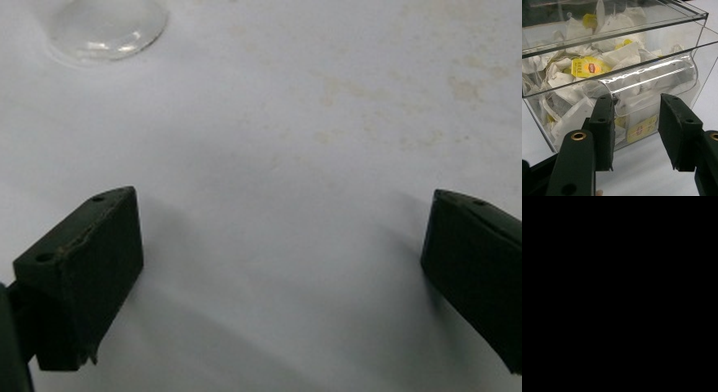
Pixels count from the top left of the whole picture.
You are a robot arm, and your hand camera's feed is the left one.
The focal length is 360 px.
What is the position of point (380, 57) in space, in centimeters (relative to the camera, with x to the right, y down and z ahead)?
(4.7, -5.4, 13.9)

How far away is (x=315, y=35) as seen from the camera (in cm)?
14.4

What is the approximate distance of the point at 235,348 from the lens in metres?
0.090

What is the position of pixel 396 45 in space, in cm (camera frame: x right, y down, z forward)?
(5.5, -6.1, 14.3)

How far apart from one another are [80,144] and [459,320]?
126mm

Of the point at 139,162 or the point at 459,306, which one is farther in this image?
the point at 139,162

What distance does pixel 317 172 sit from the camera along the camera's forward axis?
115mm

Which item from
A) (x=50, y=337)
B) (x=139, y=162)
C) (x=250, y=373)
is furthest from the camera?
(x=139, y=162)

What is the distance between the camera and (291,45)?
14.1cm

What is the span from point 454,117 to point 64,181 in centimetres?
13.4

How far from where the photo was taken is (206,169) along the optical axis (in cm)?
11.4

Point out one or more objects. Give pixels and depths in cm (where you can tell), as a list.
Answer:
- clear cup (103, 27)
- white counter (299, 147): 11.9 cm

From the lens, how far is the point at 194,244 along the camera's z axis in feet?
0.336

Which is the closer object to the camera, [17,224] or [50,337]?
[50,337]

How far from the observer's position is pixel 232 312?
94 mm

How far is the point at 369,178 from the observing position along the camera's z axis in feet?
0.375

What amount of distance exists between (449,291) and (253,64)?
0.101m
